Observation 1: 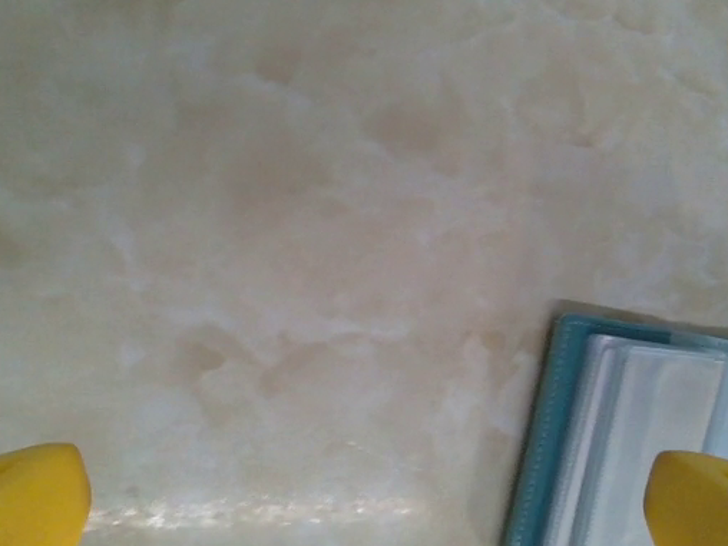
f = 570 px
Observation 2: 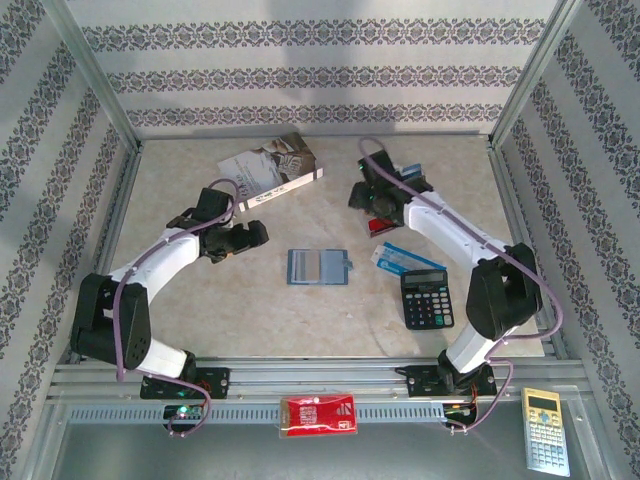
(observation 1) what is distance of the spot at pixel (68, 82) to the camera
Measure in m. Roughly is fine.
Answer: Roughly 0.13 m.
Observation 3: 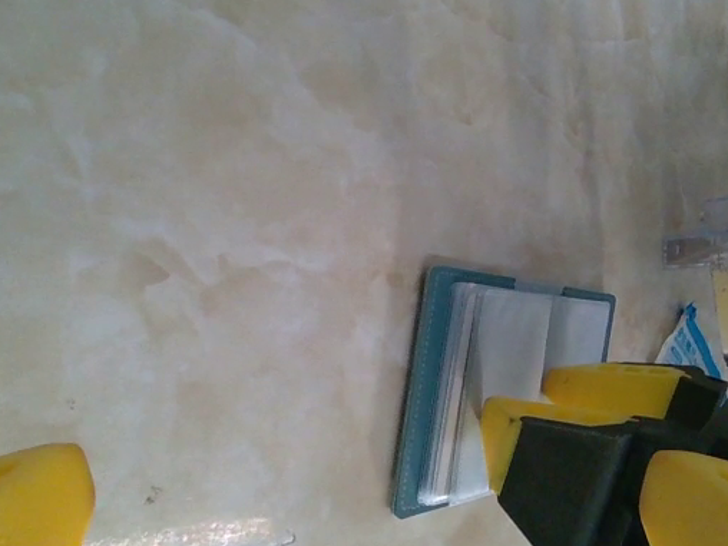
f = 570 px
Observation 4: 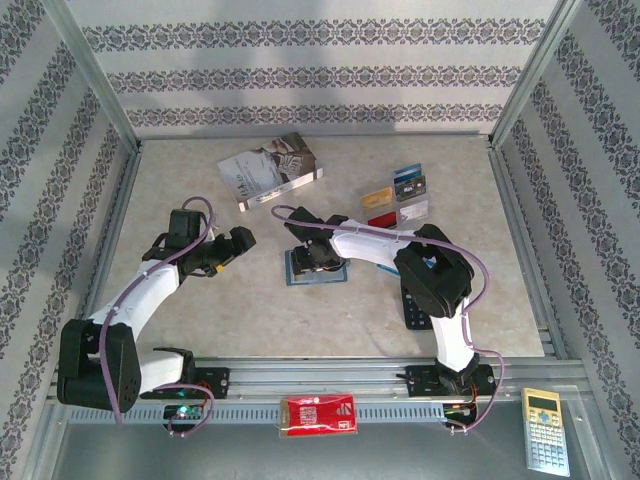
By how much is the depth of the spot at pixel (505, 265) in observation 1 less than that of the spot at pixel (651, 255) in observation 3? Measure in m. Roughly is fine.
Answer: 0.18 m.
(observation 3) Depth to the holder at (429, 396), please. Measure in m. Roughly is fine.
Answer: Roughly 0.23 m.
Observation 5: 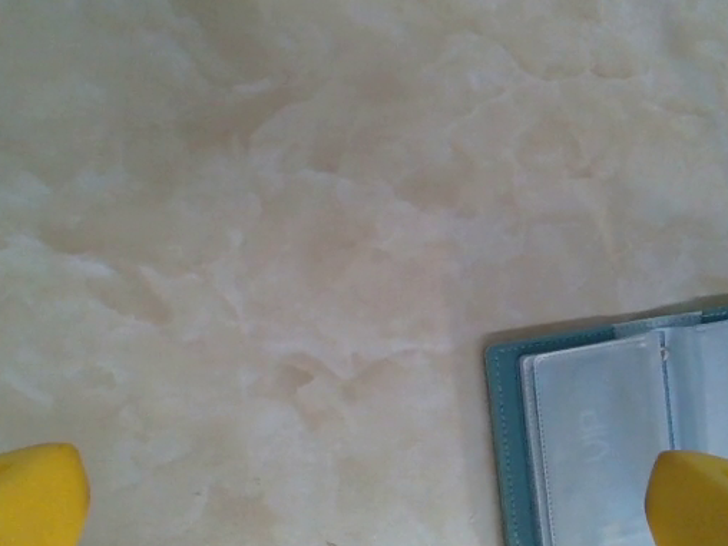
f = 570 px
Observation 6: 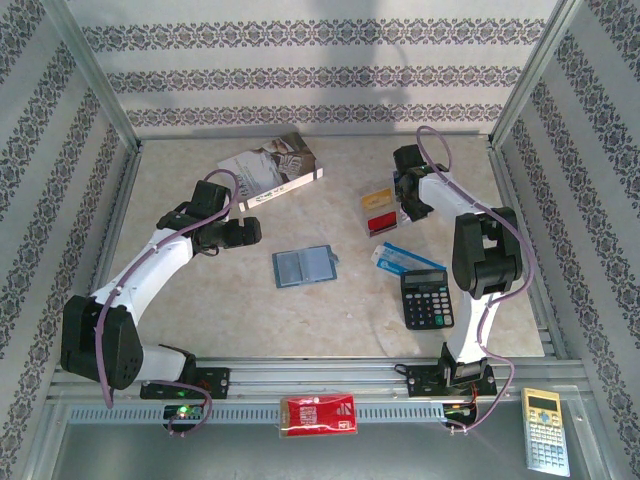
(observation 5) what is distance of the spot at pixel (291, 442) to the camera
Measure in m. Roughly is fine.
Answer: Roughly 0.21 m.
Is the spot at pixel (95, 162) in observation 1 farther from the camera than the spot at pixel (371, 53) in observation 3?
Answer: No.
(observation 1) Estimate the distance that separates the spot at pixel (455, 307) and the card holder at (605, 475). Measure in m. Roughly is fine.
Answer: Roughly 0.09 m.
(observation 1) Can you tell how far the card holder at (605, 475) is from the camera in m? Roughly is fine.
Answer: Roughly 0.21 m.
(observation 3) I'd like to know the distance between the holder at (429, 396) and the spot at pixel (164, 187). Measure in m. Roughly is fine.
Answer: Roughly 0.13 m.
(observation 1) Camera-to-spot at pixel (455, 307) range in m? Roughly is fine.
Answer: Roughly 0.18 m.
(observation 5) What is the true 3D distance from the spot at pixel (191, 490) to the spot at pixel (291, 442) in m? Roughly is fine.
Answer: Roughly 0.04 m.
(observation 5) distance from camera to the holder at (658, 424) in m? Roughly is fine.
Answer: Roughly 0.23 m.
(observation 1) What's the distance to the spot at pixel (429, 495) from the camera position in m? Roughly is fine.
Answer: Roughly 0.19 m.
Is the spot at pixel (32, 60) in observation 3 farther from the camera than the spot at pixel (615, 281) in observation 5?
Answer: No.
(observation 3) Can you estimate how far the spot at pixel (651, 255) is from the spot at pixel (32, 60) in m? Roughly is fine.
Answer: Roughly 0.36 m.
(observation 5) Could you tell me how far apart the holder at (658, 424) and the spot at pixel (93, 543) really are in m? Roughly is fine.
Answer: Roughly 0.22 m.
